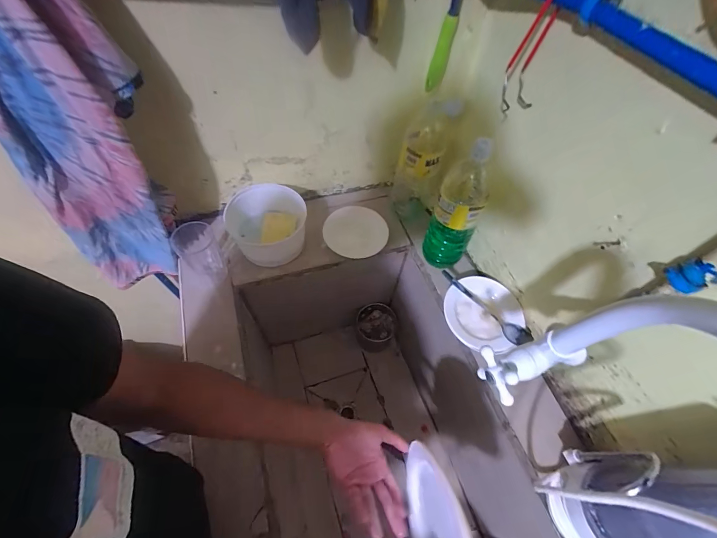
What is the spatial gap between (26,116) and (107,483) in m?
0.484

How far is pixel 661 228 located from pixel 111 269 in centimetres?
91.2

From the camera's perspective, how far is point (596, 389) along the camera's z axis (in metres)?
0.507

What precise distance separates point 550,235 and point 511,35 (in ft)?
1.156

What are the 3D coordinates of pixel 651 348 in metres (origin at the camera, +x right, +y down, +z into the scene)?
(0.371, 0.100, 0.414)

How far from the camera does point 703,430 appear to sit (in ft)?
1.237

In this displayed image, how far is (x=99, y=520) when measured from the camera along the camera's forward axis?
0.713ft

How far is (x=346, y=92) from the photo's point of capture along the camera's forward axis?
0.703 meters

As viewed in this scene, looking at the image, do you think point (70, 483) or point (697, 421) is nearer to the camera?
point (70, 483)

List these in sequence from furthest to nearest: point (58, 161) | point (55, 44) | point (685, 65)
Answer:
point (58, 161) > point (55, 44) > point (685, 65)

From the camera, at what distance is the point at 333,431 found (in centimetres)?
46.9

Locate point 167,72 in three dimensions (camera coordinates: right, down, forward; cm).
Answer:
(-31.0, -31.9, 53.0)

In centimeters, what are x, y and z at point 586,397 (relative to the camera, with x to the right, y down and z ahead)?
(37.1, 20.9, 53.1)

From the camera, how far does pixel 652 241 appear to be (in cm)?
37.6

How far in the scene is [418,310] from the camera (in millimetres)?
812

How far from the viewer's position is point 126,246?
26.13 inches

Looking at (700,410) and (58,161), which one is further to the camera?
(58,161)

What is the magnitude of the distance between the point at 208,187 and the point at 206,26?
0.322m

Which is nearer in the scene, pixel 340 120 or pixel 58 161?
pixel 58 161

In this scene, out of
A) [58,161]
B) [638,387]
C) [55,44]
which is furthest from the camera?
[58,161]

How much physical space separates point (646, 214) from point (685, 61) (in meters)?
0.150

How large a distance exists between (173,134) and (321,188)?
1.084 feet

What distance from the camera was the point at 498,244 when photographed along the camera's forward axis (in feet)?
2.124
